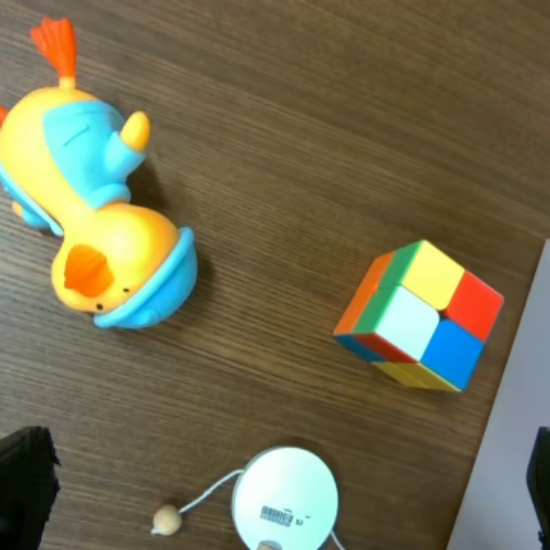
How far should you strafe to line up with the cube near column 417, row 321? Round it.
right 5 cm
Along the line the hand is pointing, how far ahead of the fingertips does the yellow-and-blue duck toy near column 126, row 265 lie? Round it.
10 cm
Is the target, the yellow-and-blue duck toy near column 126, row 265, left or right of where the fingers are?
left
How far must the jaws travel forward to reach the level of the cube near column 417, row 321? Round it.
11 cm
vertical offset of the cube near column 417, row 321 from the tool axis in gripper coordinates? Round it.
down 4 cm
